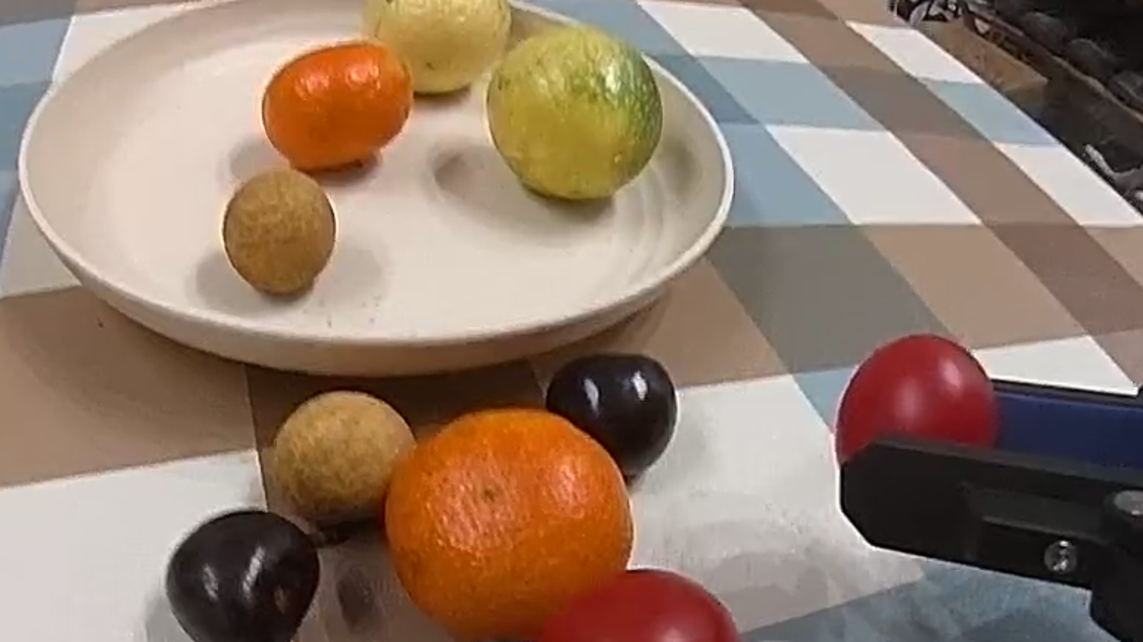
Input: If the image is rotated 180 degrees, which side of the longan does the green-yellow fruit @ (575, 115) end up on: left or right?
Output: Left.
Input: Cropping in from just one edge, from which edge, top or bottom, would the longan survive longer than the green-yellow fruit @ (575, 115)?
Output: Top.
Input: To find the longan in a copy of this photo flipped top-to-bottom, should you look on the right or left?
Output: Left.
Input: Measured horizontally, which side edge of the photo is a longer distance from the cream plate @ (118, 248): left or right?
Output: Right.
